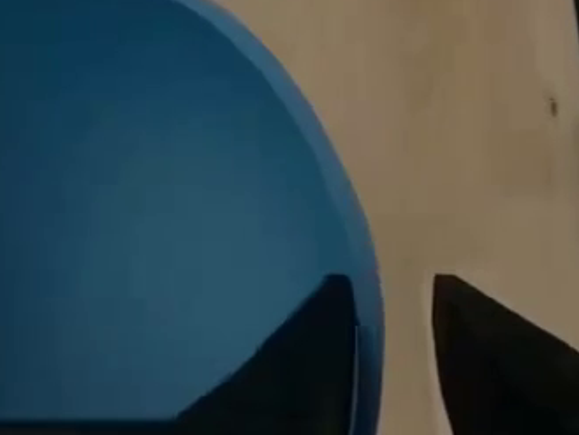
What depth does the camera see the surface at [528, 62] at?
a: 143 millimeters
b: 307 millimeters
b
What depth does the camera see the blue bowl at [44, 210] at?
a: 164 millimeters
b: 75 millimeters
a
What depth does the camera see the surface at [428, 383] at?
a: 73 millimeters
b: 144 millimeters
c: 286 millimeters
c
